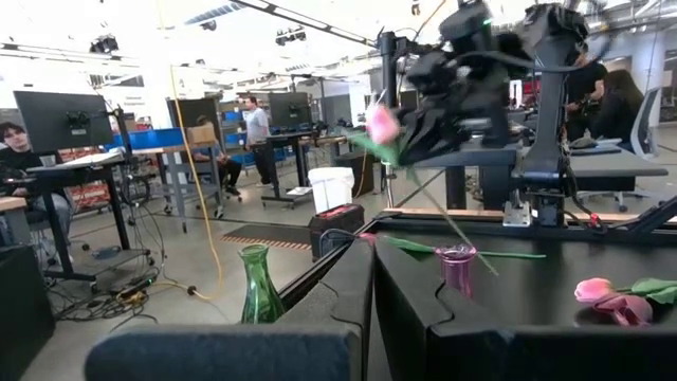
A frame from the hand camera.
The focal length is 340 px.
the green vase at pixel column 261, row 311 lateral side vs the fingertips: left
the pink tulip at pixel column 593, row 289 lateral side vs the fingertips: right
wrist cam up-down from the gripper's centerline to the pink tulip at pixel column 593, row 289 (cm; positive means up): -20.1
the green vase at pixel column 261, row 311 offset above or below gripper aim (wrist camera) (cm; use signs: + is up): -21.0
